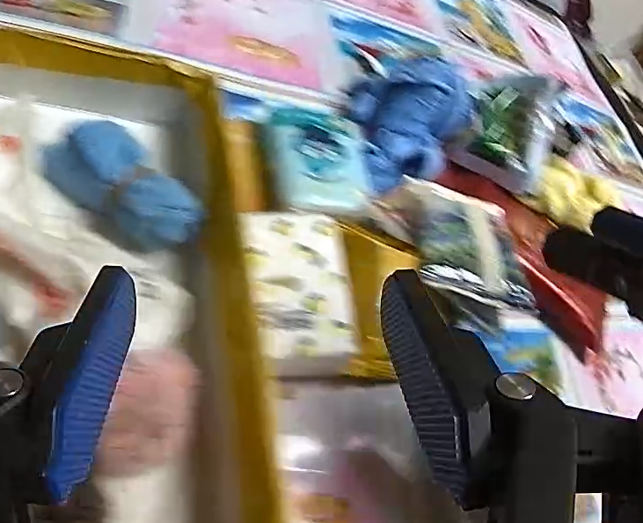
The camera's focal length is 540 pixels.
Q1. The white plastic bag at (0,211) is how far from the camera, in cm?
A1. about 18.0 centimetres

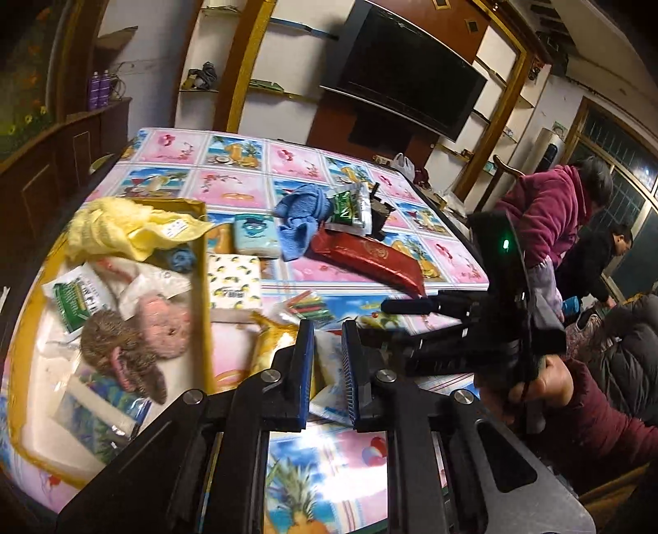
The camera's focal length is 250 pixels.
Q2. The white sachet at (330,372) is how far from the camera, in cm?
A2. about 20.3 centimetres

